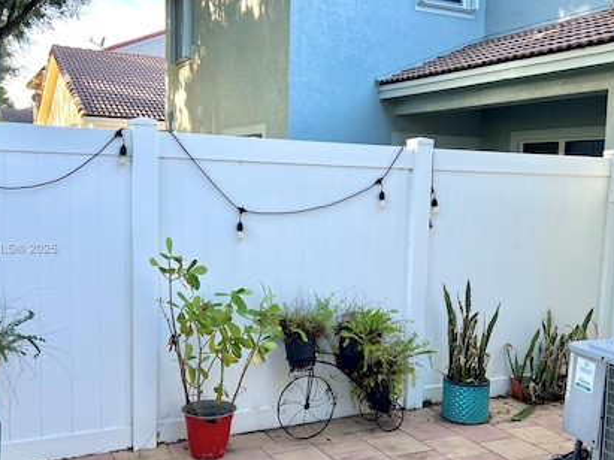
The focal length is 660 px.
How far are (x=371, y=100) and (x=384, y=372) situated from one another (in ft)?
19.0

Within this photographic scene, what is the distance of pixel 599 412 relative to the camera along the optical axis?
280 cm

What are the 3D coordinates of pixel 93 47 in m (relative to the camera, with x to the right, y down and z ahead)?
(-8.92, -7.65, 28.53)

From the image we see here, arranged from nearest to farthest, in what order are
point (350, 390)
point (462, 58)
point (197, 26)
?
point (350, 390) → point (462, 58) → point (197, 26)

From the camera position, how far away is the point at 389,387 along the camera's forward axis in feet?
14.8

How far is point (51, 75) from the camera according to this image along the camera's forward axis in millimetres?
24876

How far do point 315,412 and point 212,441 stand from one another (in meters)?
0.95

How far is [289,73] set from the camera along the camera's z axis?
352 inches

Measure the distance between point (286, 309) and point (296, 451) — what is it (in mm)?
923

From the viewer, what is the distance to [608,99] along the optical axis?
6.46 m

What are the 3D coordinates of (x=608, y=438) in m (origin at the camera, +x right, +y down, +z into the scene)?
(1.30, 0.90, 2.76)

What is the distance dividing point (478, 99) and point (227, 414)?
17.9ft

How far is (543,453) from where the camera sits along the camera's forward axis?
13.7 ft

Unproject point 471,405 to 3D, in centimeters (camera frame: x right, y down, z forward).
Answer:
(119, 127, 470)

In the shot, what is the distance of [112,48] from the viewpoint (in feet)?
84.6

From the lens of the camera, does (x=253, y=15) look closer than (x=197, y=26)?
Yes

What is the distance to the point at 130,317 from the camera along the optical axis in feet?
13.6

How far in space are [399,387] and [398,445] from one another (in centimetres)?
41

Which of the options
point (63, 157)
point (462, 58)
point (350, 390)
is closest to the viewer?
point (63, 157)

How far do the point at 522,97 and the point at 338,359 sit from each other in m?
4.43

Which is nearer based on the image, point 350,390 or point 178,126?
point 350,390

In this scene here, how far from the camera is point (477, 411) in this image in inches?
186

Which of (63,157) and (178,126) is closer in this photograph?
(63,157)
